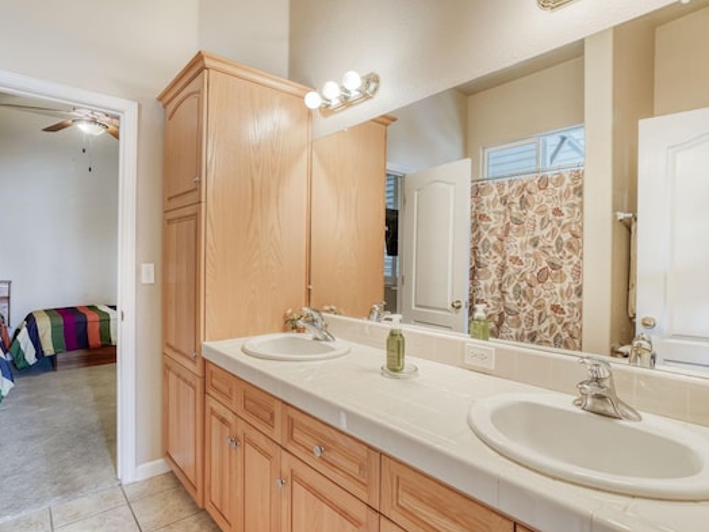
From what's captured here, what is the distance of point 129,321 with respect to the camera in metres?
2.21

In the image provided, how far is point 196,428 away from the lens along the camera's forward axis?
1881mm

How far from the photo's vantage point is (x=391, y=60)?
181 cm

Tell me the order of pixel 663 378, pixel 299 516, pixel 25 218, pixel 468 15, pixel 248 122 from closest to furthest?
pixel 663 378, pixel 299 516, pixel 468 15, pixel 248 122, pixel 25 218

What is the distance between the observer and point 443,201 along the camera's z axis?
162 centimetres

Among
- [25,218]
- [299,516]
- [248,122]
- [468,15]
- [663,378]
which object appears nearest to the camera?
[663,378]

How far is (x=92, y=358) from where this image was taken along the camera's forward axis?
4.69 m

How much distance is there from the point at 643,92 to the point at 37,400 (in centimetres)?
471

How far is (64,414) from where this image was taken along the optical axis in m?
3.26

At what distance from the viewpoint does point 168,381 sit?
88.7 inches

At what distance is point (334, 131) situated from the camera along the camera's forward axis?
6.90 ft

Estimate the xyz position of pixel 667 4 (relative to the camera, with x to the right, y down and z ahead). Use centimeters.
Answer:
(82, -69, 103)

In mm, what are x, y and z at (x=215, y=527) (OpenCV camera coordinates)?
(-647, 1219, 1899)

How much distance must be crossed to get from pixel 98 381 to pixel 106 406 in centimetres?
87

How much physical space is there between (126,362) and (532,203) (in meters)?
2.18

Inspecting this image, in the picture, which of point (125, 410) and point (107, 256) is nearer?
point (125, 410)

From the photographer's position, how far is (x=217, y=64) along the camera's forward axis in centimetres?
182

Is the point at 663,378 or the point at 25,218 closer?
the point at 663,378

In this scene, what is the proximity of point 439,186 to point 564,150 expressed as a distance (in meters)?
0.50

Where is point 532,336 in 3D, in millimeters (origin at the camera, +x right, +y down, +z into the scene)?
(591, 232, 1322)

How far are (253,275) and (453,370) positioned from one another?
1.07 meters

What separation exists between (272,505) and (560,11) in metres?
1.85

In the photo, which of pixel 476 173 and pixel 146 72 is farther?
pixel 146 72
